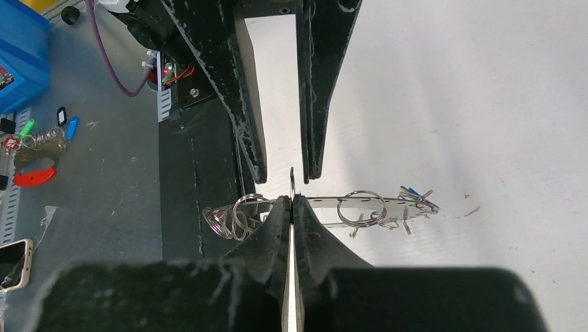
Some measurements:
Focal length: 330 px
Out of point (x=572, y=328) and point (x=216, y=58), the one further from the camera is point (x=572, y=328).
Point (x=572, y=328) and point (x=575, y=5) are 32.4 cm apart.
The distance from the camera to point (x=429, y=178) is 35.7 cm.
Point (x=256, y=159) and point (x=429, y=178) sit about 27.1 cm from each other.
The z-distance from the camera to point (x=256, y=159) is 14.1 cm.
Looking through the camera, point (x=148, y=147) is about 53.3 cm away.
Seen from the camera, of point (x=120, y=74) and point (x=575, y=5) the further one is point (x=120, y=74).
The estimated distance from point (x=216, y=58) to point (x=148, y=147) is 47.1 cm.
